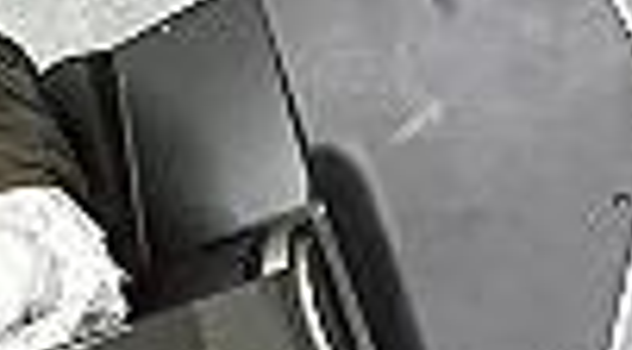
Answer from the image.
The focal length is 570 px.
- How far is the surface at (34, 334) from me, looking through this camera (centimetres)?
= 32
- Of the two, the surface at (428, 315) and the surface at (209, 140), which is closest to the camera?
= surface at (428, 315)
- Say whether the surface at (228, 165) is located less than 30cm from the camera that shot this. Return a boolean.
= false
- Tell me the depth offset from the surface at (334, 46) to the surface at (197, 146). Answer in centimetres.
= 8
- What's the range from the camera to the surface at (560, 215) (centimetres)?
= 38
